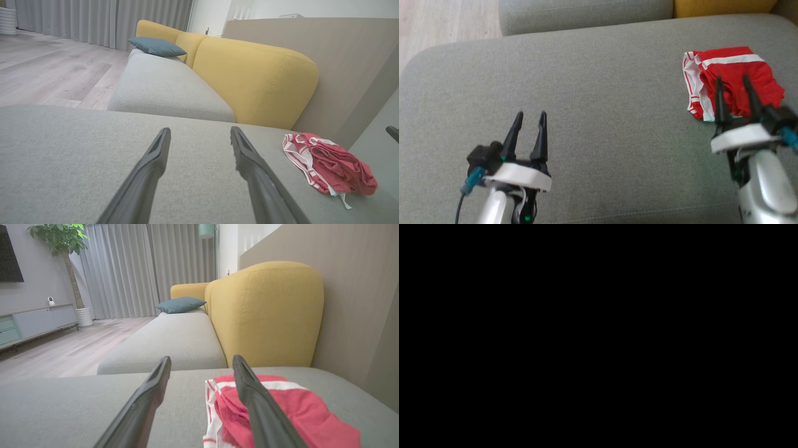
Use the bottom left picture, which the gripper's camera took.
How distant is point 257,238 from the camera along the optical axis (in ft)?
5.041

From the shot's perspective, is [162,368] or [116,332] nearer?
[162,368]

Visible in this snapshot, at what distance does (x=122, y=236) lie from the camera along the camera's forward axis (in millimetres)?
3190

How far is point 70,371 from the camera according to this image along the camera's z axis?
1.292m

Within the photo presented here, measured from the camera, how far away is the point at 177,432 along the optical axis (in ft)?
0.828

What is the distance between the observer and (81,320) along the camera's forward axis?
2.940 m

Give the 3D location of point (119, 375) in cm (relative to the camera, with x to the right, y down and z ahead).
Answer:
(-24.1, 8.1, 46.0)

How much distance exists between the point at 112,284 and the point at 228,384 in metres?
4.156

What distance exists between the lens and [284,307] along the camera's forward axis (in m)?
0.491

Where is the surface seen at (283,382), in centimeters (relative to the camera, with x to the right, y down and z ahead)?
(14.0, 5.8, 25.5)

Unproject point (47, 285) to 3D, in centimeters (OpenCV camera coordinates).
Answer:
(-254.0, -105.4, 244.7)

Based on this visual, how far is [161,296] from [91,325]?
5.314ft

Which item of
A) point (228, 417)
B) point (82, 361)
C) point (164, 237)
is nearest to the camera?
point (228, 417)

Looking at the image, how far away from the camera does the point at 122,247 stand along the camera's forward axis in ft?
10.703

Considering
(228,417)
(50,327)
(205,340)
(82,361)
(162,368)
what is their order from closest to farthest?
(162,368), (228,417), (205,340), (82,361), (50,327)

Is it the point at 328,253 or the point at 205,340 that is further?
the point at 205,340

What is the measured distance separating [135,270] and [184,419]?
3.950 m

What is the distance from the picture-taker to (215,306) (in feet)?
3.665

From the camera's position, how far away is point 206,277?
3539mm

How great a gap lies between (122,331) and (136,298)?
1494 mm

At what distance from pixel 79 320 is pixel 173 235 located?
2591 millimetres

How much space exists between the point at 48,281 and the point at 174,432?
357.7 cm

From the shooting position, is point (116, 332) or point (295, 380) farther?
point (116, 332)
